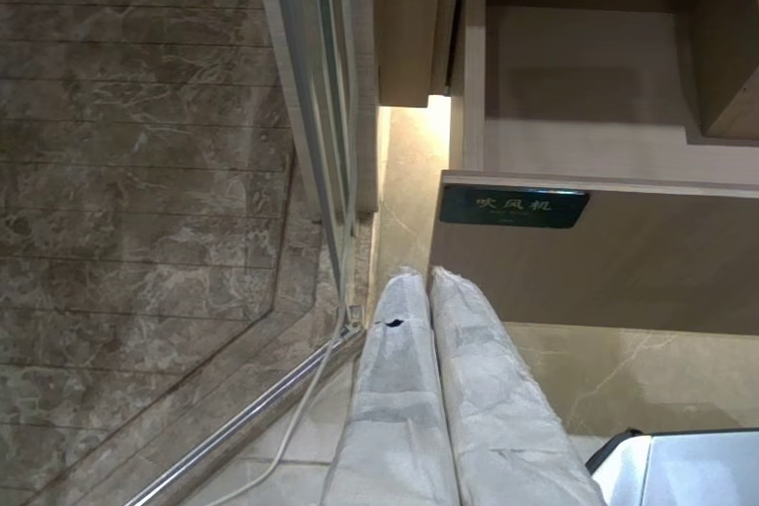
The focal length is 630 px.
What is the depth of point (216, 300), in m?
0.748
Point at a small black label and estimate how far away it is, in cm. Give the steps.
Location: (472, 205)
Edges: (441, 203), (582, 210)
Size in the image = √((582 - 441)² + (210 - 203)²) = 141 px
Real size ≈ 8.9 cm
Distance = focal length · real size / size in the image = 630 · 8.9 / 141 = 39.8 cm
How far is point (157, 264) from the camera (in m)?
0.764
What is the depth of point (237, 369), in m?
0.716
